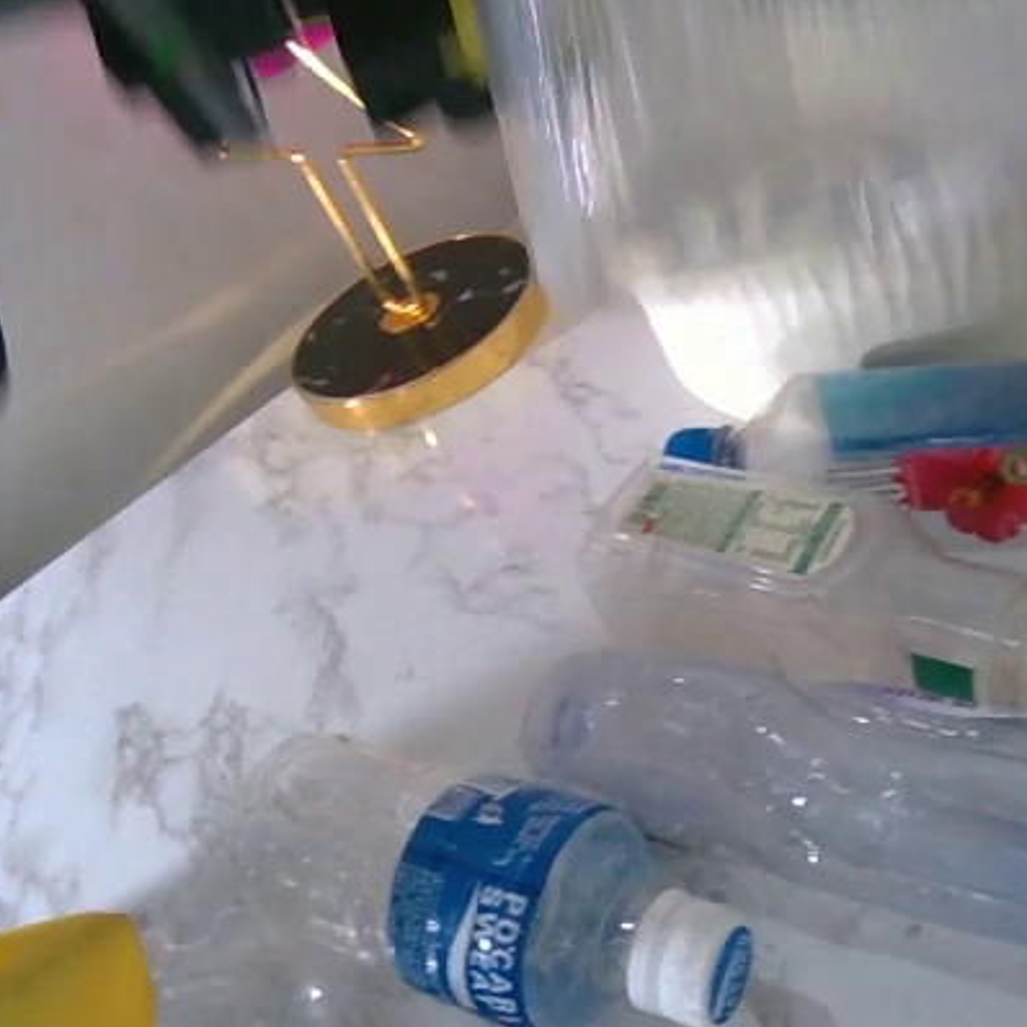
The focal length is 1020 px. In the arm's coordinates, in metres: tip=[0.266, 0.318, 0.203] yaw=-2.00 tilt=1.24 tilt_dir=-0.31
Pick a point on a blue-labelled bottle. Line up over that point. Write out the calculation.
Blue-labelled bottle: at (514, 909)
Where the gripper would land: below the picture
Gap right in the picture: about -0.077 m
Gap up in the picture: about 0.079 m
Picture right, in the arm's axes = (cos(yaw), sin(yaw)) = (cos(-2.00), sin(-2.00)) = (-0.416, -0.909)
Picture up, in the arm's axes = (-sin(yaw), cos(yaw)) = (0.909, -0.416)
Move = gap right * picture right + gap up * picture up = -0.077 * (-0.416, -0.909) + 0.079 * (0.909, -0.416) = (0.104, 0.037) m
Goal = tip + move = (0.266, 0.318) + (0.104, 0.037) = (0.370, 0.355) m
Distance to move = sqrt(0.104^2 + 0.037^2) = 0.110 m
Lined up to begin with (within 0.02 m)? 0.110 >= 0.02, so no
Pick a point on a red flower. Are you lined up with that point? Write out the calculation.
Red flower: at (992, 488)
Where the gripper would land: below the picture
Gap right in the picture: about 0.065 m
Gap up in the picture: about 0.207 m
Picture right, in the arm's axes = (cos(yaw), sin(yaw)) = (cos(-2.00), sin(-2.00)) = (-0.416, -0.909)
Picture up, in the arm's axes = (-sin(yaw), cos(yaw)) = (0.909, -0.416)
Move = gap right * picture right + gap up * picture up = 0.065 * (-0.416, -0.909) + 0.207 * (0.909, -0.416) = (0.161, -0.145) m
Goal = tip + move = (0.266, 0.318) + (0.161, -0.145) = (0.427, 0.173) m
Distance to move = sqrt(0.161^2 + (-0.145)^2) = 0.217 m
Lined up (within 0.02 m)? 0.217 >= 0.02, so no
